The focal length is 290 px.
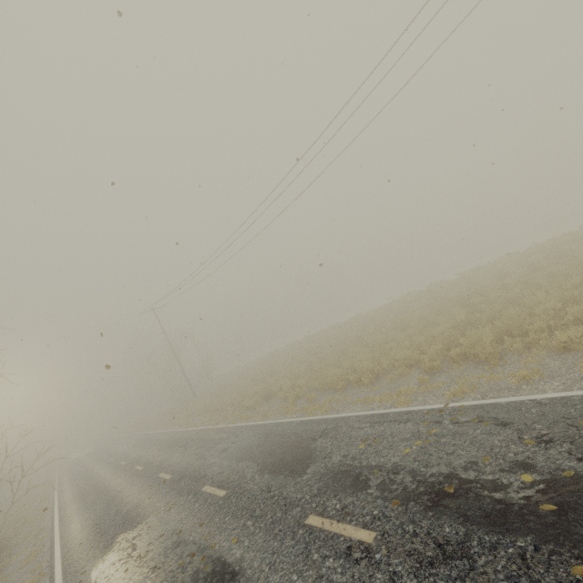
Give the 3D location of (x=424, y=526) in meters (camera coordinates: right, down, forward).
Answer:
(1.80, 3.19, 3.95)

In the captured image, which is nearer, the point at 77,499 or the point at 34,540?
the point at 34,540

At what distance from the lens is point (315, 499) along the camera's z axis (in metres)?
5.65

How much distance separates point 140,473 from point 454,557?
15.4 meters

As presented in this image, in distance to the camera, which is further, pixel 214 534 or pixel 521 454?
pixel 214 534

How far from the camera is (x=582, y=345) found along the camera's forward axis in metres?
6.36

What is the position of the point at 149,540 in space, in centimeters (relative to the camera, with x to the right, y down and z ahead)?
(-362, 637, 745)

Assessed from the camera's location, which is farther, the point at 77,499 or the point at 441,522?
the point at 77,499

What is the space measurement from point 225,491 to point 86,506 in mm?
10620

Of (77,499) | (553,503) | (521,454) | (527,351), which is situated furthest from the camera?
(77,499)

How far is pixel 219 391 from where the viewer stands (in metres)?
30.5

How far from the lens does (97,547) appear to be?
8758mm

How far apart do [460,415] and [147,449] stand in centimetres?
2021

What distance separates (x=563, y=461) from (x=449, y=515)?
5.48 feet

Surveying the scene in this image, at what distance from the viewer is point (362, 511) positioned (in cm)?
477

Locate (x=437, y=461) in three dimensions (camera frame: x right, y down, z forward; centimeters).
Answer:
(252, 293, 503)

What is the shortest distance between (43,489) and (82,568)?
28.2 m

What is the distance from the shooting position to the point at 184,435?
58.4 ft

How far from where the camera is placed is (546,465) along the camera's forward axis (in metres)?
3.95

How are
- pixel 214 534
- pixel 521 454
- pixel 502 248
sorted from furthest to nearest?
1. pixel 502 248
2. pixel 214 534
3. pixel 521 454

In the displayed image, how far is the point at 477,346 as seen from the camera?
830cm

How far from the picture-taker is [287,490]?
6.44 meters
